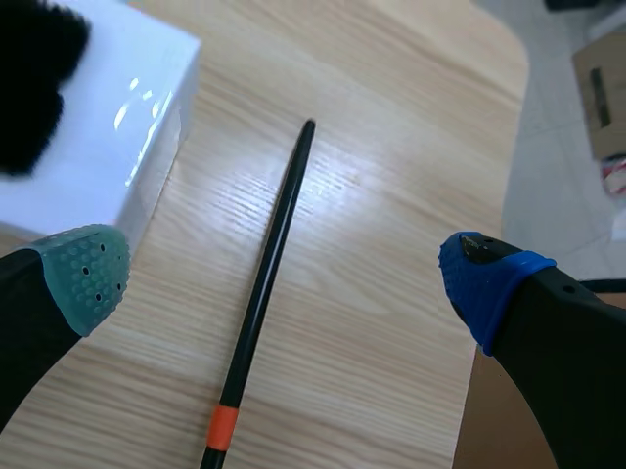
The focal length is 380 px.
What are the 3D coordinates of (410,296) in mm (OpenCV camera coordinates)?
(65, 46, 276)

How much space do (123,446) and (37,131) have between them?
16.3cm

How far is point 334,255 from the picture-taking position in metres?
0.263

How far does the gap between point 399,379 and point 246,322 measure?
0.114 metres

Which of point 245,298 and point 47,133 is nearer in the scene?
point 47,133

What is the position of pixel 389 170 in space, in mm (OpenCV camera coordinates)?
(53, -47, 291)

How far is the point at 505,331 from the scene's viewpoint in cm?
9.0

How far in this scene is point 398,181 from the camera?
0.957ft

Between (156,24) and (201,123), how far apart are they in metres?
0.082

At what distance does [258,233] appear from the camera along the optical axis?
24.9 cm

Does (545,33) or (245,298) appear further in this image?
(545,33)

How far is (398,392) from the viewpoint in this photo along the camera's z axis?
0.256 meters

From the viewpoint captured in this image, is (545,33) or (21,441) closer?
(21,441)

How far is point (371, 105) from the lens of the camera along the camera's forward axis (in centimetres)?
29.5

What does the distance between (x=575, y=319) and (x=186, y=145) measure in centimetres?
23.1

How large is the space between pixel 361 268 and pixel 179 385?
136 mm

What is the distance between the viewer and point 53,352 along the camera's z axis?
0.084 meters

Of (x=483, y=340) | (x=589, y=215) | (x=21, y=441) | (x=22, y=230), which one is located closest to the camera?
(x=483, y=340)

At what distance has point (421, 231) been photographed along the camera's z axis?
290mm

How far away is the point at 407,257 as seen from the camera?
28.1 centimetres

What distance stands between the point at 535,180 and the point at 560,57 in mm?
548

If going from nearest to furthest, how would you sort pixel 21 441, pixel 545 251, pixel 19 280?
pixel 19 280
pixel 21 441
pixel 545 251

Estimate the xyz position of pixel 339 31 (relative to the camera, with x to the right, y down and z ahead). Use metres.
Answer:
(0.016, -0.158, 0.298)
